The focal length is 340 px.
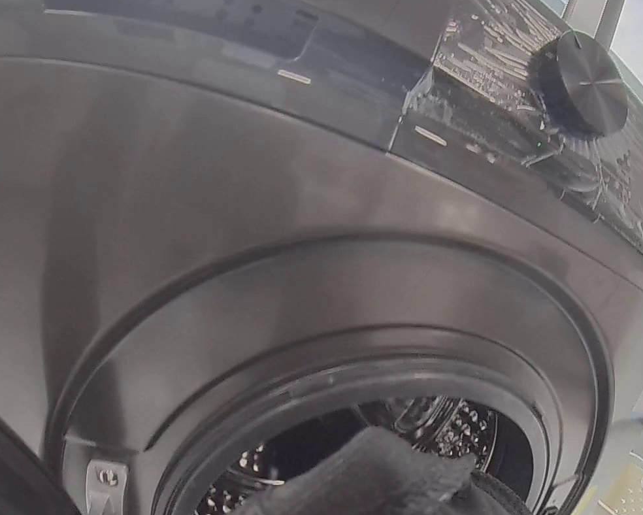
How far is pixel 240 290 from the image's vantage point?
0.508 feet

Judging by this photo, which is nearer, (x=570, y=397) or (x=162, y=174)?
(x=162, y=174)

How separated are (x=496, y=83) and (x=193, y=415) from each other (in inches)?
8.25

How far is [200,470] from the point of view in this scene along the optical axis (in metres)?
0.16

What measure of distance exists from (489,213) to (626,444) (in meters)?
0.31

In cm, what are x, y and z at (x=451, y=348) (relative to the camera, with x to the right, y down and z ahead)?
(7.2, 5.0, 17.6)

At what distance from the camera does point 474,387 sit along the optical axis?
0.571 feet

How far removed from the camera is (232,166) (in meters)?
0.14

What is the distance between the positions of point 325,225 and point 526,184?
100mm

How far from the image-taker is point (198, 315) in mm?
154

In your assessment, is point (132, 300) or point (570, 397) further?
point (570, 397)

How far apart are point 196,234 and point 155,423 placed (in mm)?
98

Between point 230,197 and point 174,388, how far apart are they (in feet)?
0.30

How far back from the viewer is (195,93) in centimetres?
12.8

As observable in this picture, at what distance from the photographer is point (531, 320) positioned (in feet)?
0.58

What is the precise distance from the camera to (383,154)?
14.1cm

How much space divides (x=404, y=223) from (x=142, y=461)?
18.1 centimetres

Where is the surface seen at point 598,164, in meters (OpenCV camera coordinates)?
(0.144, -0.061, 0.146)

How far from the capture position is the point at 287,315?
161 mm

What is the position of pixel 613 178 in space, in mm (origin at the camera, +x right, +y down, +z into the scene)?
(161, -57, 149)
